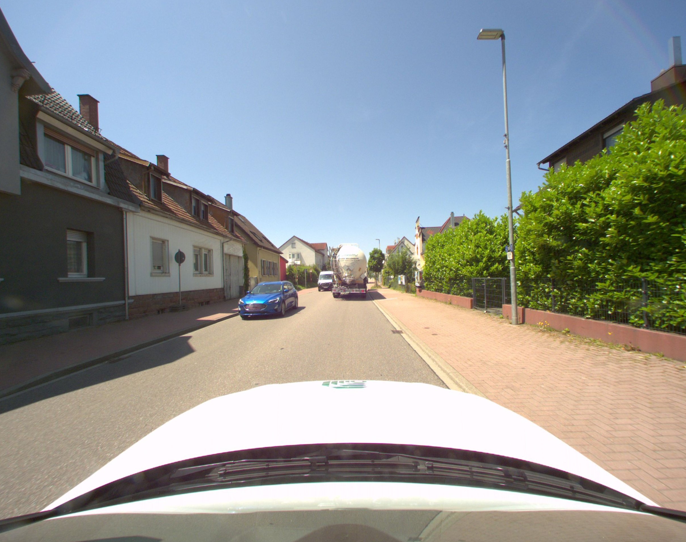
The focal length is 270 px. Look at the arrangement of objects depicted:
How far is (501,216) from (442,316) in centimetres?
544

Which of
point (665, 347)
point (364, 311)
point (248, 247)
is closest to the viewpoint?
point (665, 347)

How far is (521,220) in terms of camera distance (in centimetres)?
742

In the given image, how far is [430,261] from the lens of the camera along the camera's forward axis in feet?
53.7

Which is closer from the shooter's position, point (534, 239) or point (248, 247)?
point (534, 239)

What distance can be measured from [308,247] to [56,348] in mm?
64319

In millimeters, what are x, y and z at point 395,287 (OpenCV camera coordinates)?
(5914, 1796, 30754)

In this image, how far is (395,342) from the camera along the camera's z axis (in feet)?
21.3

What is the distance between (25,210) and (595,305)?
13.8m

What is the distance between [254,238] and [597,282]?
1025 inches

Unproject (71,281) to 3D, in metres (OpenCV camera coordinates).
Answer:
(-8.31, 0.33, 8.32)

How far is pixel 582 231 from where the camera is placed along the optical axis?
5.83 m

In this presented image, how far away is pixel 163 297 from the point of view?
1263 centimetres

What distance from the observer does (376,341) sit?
665cm

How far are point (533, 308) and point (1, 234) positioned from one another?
1376 cm

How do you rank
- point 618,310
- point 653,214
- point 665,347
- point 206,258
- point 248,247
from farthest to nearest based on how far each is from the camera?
1. point 248,247
2. point 206,258
3. point 618,310
4. point 653,214
5. point 665,347

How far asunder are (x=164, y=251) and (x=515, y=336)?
14.3 meters

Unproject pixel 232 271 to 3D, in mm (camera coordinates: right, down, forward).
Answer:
(-8635, 38, 21230)

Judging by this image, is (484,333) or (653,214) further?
(484,333)

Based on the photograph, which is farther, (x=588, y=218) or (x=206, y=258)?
(x=206, y=258)

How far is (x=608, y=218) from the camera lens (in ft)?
16.4

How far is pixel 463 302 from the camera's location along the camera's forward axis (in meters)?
11.9

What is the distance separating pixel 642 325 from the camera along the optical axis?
15.4 ft
